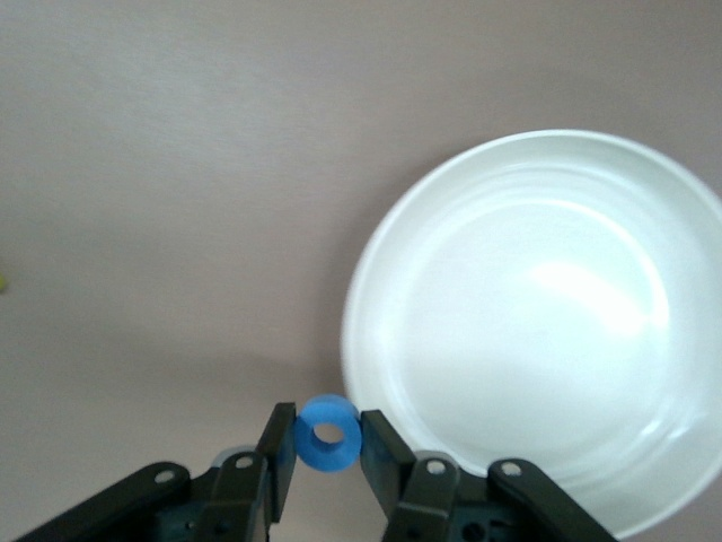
| the spot at x=58, y=90 z-depth (m) | 0.223 |
| beige plate pixel | x=633, y=474 |
| the spot at x=428, y=300 depth from viewpoint (m) | 0.221 |
